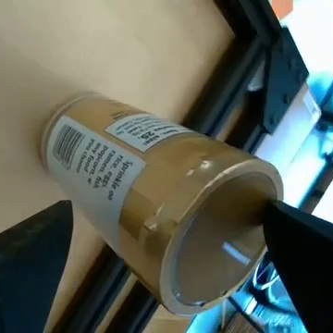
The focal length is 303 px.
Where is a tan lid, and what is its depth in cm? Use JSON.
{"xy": [148, 199], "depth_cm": 9.6}
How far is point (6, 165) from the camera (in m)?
0.156
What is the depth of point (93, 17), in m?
0.152
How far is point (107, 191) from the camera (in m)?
0.110
